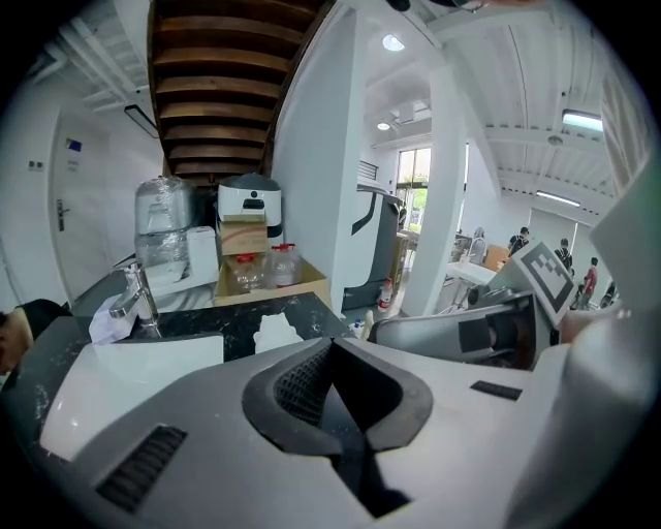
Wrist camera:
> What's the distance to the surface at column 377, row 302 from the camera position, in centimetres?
147.6 centimetres, roughly.
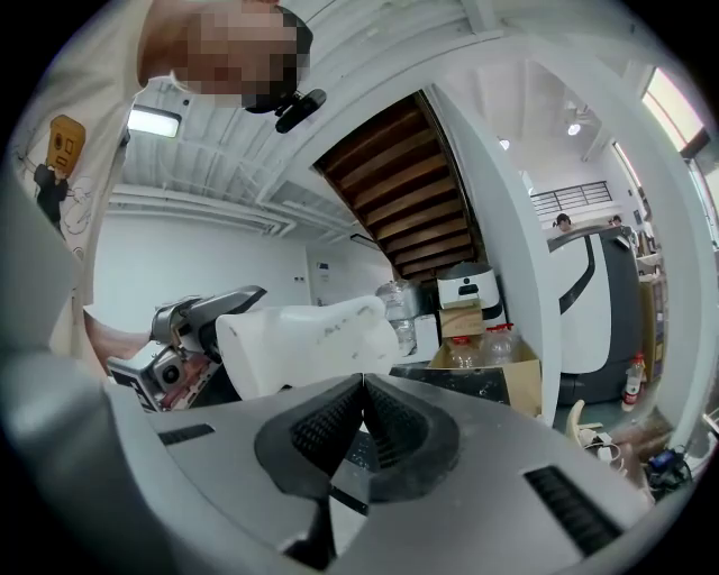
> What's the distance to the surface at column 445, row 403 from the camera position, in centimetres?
6.7 centimetres, roughly.
